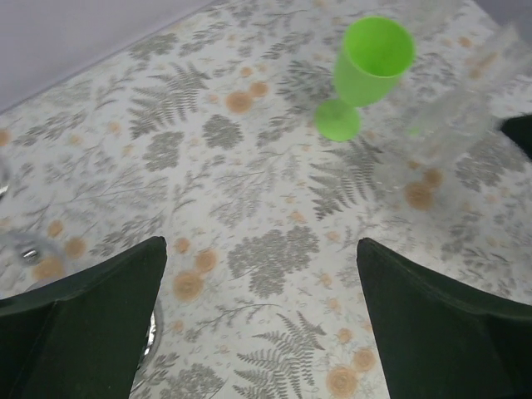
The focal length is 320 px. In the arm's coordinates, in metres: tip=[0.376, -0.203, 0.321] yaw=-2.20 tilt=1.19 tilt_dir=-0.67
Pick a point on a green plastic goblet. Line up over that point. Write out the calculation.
Green plastic goblet: at (377, 50)
Where the gripper would land: (241, 286)
Gap right in the image: about 0.159 m
Gap up in the image: about 0.276 m
Image right, in the arm's axes = (cos(yaw), sin(yaw)) = (cos(-2.20), sin(-2.20)) = (-0.589, -0.808)
Image up, in the arm's axes = (-sin(yaw), cos(yaw)) = (0.808, -0.589)
Move = gap right * image right + gap up * image up = 0.159 * (-0.589, -0.808) + 0.276 * (0.808, -0.589) = (0.129, -0.291) m
New position = tip + move = (0.376, -0.203) + (0.129, -0.291) = (0.505, -0.494) m
Length of the move = sqrt(0.129^2 + (-0.291)^2) = 0.318 m
Lined up already (within 0.02 m)? 0.318 >= 0.02, so no
